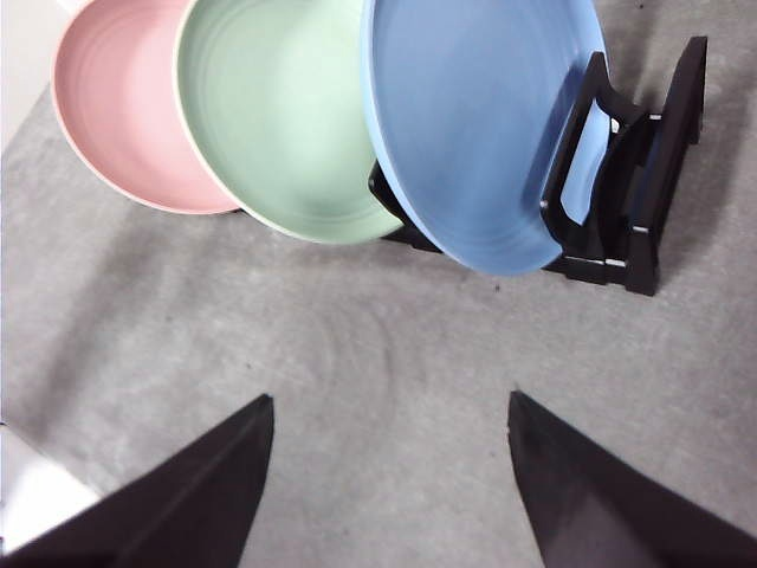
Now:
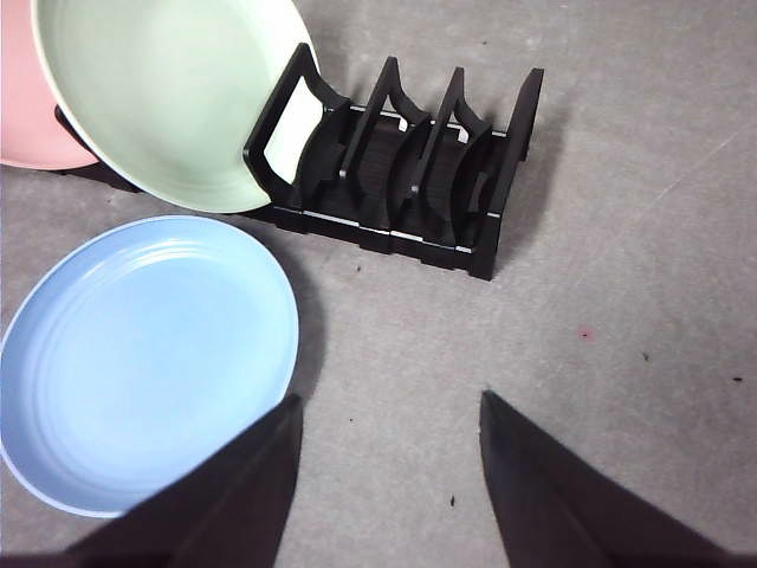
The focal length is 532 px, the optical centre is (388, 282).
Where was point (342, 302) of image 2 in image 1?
[481, 325]
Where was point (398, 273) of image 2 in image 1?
[540, 291]
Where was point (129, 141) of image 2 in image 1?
[270, 187]
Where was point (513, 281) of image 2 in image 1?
[684, 295]
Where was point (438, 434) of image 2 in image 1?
hidden
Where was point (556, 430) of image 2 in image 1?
[742, 482]
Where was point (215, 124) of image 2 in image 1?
[348, 155]
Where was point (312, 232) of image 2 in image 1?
hidden
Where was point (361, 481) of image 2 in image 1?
[504, 521]
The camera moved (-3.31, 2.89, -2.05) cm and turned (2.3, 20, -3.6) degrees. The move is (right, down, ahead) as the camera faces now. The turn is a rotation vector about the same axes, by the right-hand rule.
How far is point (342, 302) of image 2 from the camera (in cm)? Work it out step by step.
In image 1: (481, 325)
Lens distortion: small
Without the rotation = (481, 325) rotated by (-2.3, -20, 3.6) degrees = (290, 347)
Shift in x = 290 - 342 = -52 px
Pixels from centre = 290 - 388 = -98 px
Depth = (focal length * move right - pixels from centre * move ahead) / shift = (532 * (-3.31) - (-98) * (-2.05)) / (-52) = (-1760.92 - 200.9) / (-52) = -1961.82 / (-52) = 37.7 cm
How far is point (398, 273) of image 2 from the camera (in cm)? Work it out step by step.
In image 1: (540, 291)
Lens distortion: small
Without the rotation = (540, 291) rotated by (-2.3, -20, 3.6) degrees = (349, 315)
Shift in x = 349 - 398 = -49 px
Pixels from centre = 349 - 388 = -39 px
Depth = (focal length * move right - pixels from centre * move ahead) / shift = (532 * (-3.31) - (-39) * (-2.05)) / (-49) = (-1760.92 - 79.95) / (-49) = -1840.87 / (-49) = 37.6 cm
